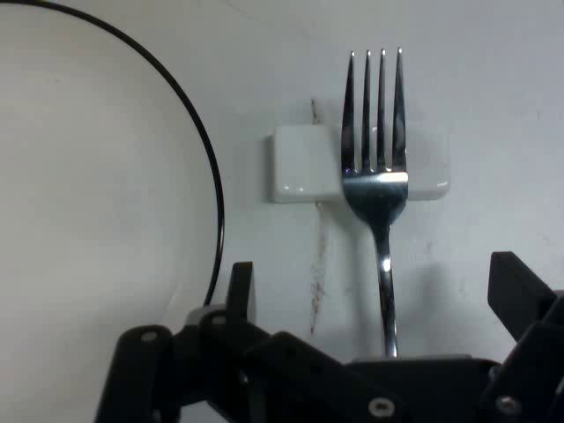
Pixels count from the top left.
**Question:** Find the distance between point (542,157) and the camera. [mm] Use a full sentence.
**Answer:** The estimated depth of point (542,157) from the camera is 250 mm.

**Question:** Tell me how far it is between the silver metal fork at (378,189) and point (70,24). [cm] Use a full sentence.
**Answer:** The Euclidean distance from the silver metal fork at (378,189) to point (70,24) measures 14.8 cm.

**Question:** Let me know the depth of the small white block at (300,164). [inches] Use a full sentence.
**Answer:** The small white block at (300,164) is at a depth of 9.2 in.

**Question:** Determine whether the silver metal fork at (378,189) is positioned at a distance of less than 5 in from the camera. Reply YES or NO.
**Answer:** NO

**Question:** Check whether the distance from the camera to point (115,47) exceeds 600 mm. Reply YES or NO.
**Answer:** NO

